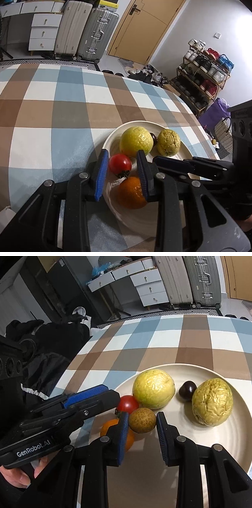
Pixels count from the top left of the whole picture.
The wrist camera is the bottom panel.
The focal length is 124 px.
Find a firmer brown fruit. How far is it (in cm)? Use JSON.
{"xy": [142, 420], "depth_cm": 11.1}
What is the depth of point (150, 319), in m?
0.324
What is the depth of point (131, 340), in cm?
29.1
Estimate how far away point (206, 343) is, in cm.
20.2
